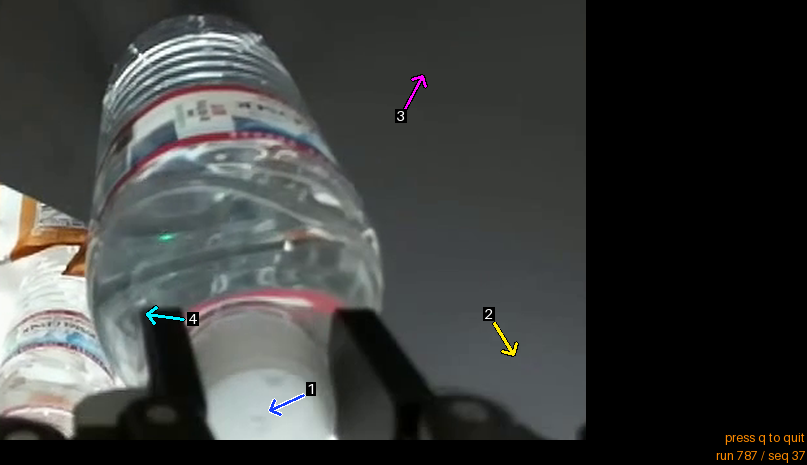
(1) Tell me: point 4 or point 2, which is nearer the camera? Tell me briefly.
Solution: Looks like point 4.
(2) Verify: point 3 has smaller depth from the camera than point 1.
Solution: No
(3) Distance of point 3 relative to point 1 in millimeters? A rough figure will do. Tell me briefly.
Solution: Roughly 212 mm in a straight line.
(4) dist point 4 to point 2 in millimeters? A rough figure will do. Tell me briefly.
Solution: Close to 269 mm.
